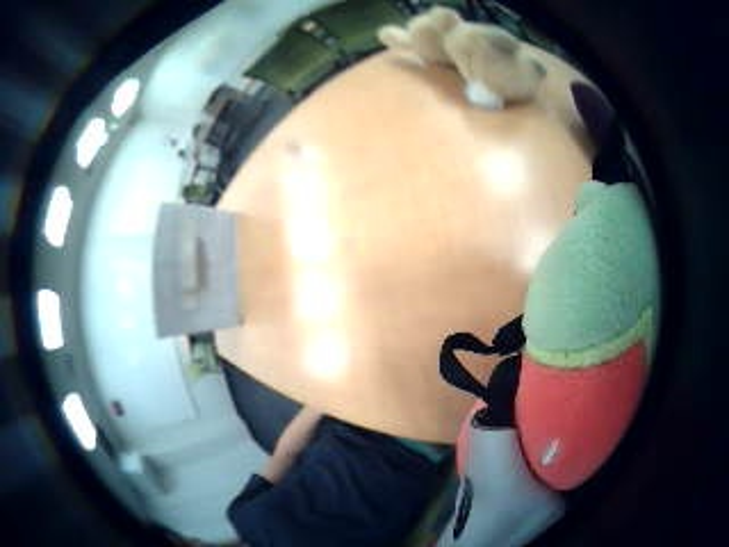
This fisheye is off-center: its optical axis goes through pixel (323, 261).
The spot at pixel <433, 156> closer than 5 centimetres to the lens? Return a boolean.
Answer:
False
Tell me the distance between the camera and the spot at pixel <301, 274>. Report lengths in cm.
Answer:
20.5 centimetres.
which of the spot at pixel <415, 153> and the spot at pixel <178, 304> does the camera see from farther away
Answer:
The spot at pixel <178, 304>.
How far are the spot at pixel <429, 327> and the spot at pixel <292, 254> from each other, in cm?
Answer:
16.7 centimetres.
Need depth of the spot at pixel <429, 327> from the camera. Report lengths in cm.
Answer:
11.5 centimetres.
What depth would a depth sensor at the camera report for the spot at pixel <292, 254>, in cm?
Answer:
21.8 centimetres.
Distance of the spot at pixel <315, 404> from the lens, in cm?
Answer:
18.6 centimetres.
